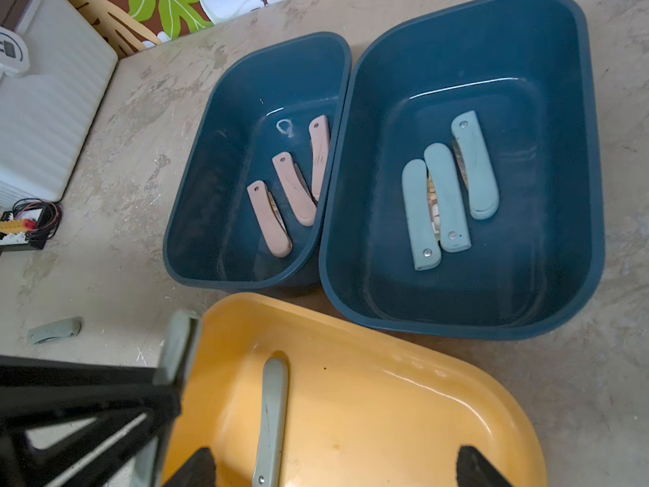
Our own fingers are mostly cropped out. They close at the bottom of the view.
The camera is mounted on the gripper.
Prompt: Is the gripper to the left of the blue tray at pixel (x=492, y=56) in the image?
Response: Yes.

Prompt: How far past the fingertips, in the pointing direction, is the blue tray at pixel (x=492, y=56)? Report lengths in inches.
Response: ~10.4 in.

